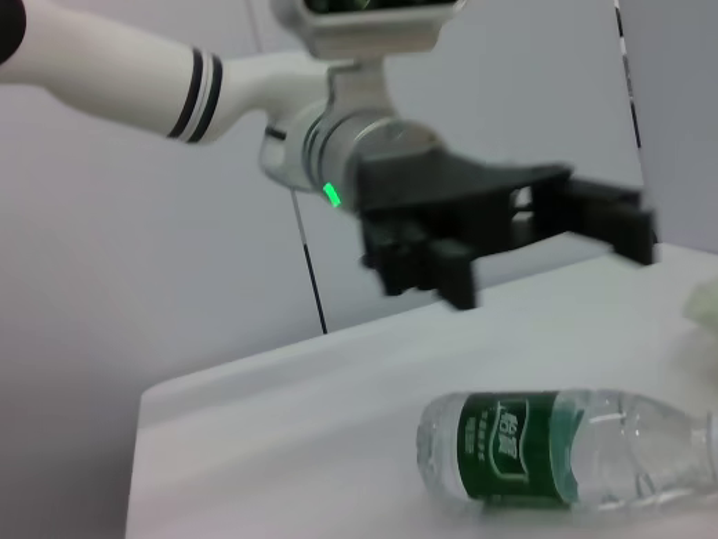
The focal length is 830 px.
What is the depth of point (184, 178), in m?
0.867
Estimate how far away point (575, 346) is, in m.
0.709
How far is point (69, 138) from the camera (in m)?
0.826
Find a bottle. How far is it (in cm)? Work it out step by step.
Position in the image: (587, 449)
Endpoints: (585, 390), (585, 509)
Size in pixels = 509 − 390 = 119 px
Real size ≈ 6.0 cm
Depth = focal length × real size / size in pixels = 830 × 6.0 / 119 = 41.8 cm
